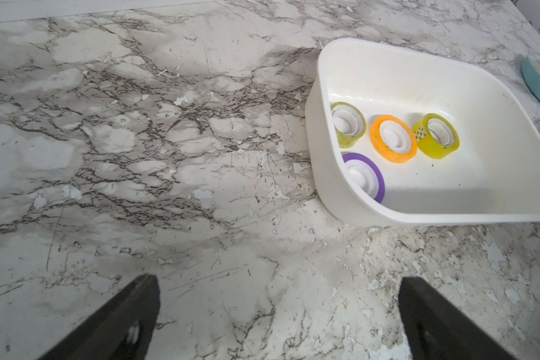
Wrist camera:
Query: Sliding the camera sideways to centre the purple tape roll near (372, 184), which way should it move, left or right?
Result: Right.
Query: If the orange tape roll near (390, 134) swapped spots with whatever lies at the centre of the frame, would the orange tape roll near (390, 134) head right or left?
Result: Left.
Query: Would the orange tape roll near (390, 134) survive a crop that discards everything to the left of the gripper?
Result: Yes.
